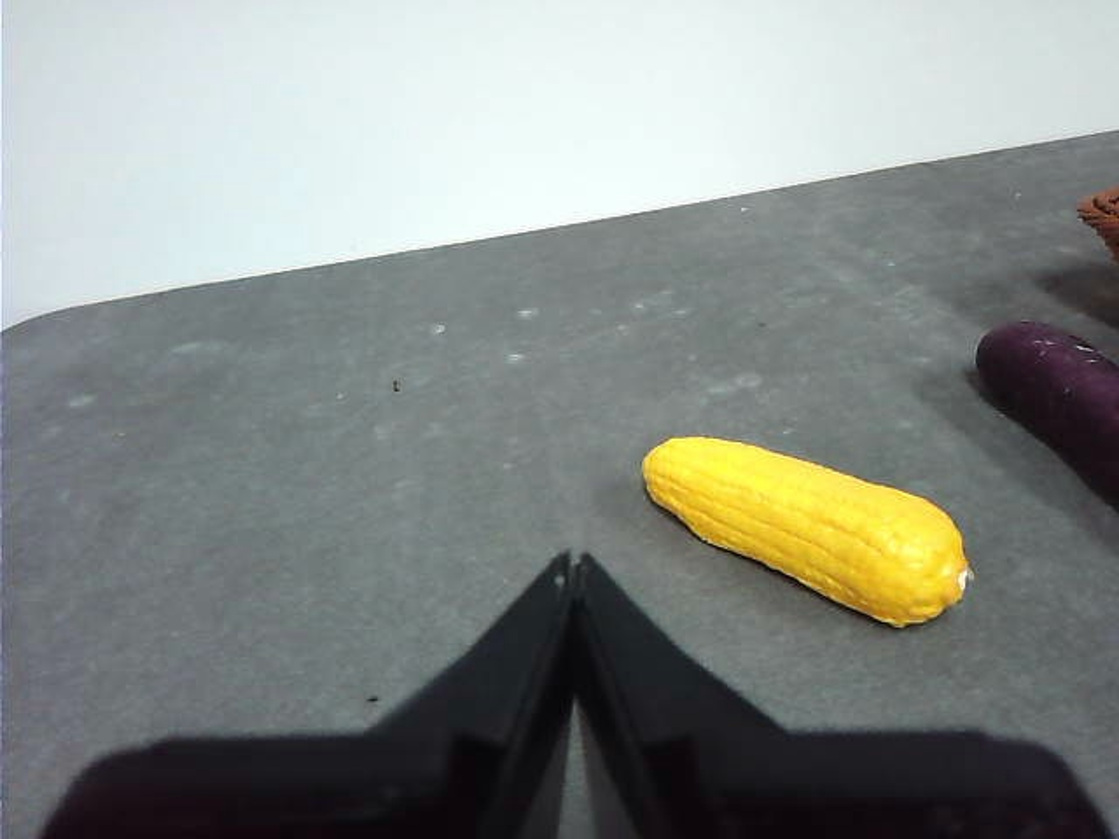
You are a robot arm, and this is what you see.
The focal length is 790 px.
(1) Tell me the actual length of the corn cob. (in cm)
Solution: 13.5
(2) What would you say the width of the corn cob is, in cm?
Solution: 4.3
